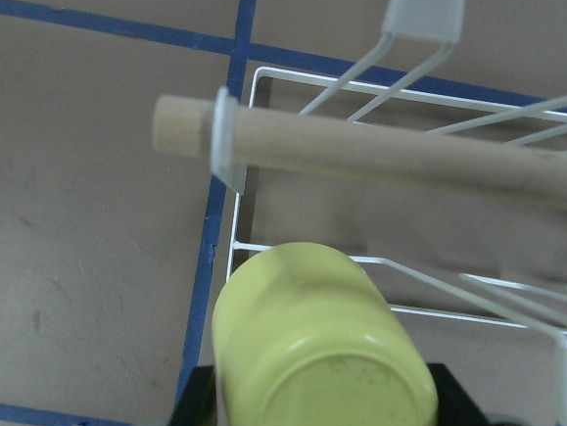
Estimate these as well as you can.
Q1. Distance of the point at column 121, row 395 from the lens? I need it in centimetres.
A1. 27.0

Q2. Depth to the point at column 238, row 154, please. I need it in centimetres.
A2. 10.2

Q3. Do you think the point at column 539, row 88 or the point at column 349, row 289 is closer to the camera?
A3. point at column 349, row 289

Q4. Checking: how far is the point at column 523, row 372 from my camera right now? I need it in centimetres.
A4. 27.9

Q5. How far does the camera sit from the point at column 106, row 181? I need it in centimetres.
A5. 27.0

Q6. Give me the range from the camera to the point at column 354, row 160. I need it in centimetres.
A6. 10.2

Q7. Measure the straight-line distance from the point at column 106, row 181 to the point at column 523, row 372. I need it in centimetres.
A7. 27.9

